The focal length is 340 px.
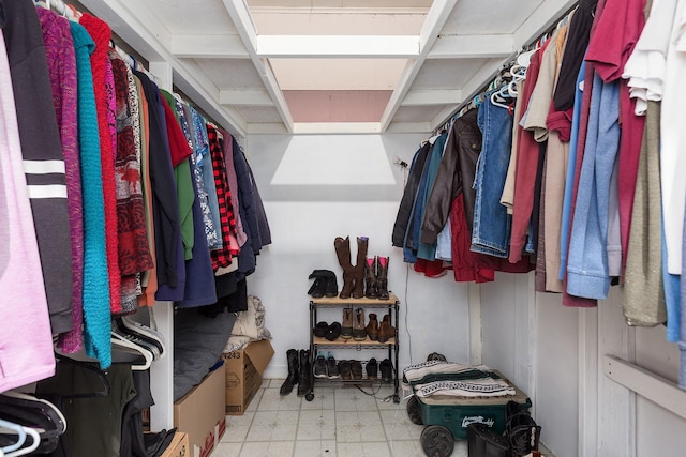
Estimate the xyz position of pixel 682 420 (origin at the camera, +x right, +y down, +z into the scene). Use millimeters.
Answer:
(1071, 606, 1080)

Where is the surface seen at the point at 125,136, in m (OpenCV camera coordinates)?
(-0.58, -0.24, 0.91)

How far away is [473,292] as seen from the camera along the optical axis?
266 centimetres

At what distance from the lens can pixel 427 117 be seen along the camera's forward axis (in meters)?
2.57

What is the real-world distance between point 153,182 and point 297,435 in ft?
5.29

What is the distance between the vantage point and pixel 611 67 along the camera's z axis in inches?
27.8

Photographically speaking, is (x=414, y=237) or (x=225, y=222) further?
(x=414, y=237)

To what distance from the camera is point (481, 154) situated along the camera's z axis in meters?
1.27

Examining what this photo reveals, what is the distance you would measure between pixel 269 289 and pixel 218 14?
192 centimetres

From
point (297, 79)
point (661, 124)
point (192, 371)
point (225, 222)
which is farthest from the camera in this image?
point (297, 79)

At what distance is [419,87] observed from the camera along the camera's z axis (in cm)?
207

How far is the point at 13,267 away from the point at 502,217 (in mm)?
1293

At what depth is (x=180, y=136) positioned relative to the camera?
3.72 feet

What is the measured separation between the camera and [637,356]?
1210 mm

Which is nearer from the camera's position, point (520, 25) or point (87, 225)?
point (87, 225)

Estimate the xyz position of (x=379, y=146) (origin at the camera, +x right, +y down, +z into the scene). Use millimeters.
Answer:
(298, -665, 2756)

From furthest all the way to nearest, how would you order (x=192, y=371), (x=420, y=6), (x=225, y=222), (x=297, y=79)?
(x=297, y=79), (x=420, y=6), (x=192, y=371), (x=225, y=222)

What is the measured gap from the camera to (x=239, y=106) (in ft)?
7.42

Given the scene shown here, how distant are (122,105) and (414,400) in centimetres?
210

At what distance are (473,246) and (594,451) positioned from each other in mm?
996

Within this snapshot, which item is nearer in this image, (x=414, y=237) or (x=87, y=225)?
(x=87, y=225)

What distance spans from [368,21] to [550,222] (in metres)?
2.09

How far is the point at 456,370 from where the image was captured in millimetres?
2166
